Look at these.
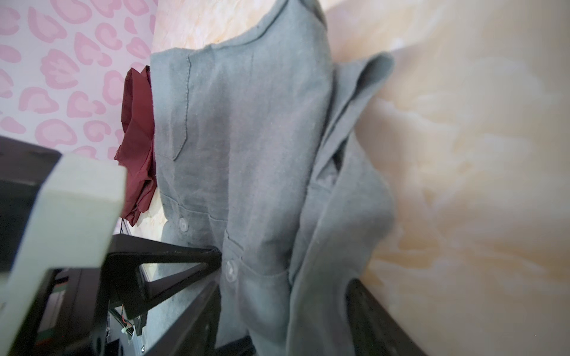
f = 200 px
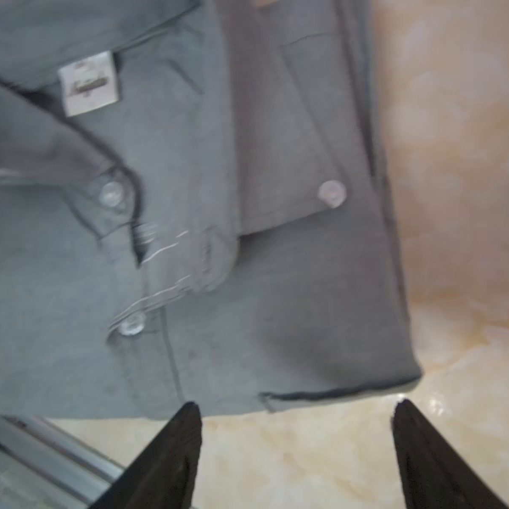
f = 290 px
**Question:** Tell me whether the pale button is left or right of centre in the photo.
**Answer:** Right

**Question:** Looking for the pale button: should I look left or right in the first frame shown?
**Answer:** Left

